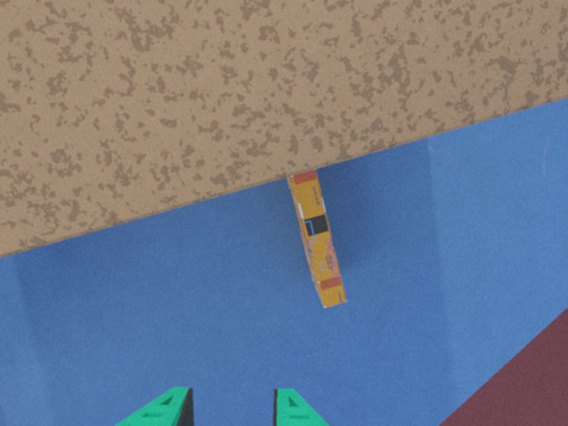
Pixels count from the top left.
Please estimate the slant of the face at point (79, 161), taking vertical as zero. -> around 90 deg
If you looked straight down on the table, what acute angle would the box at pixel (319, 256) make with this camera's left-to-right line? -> around 76 deg
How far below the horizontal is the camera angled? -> around 74 deg
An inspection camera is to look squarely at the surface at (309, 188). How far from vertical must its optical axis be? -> around 0 deg
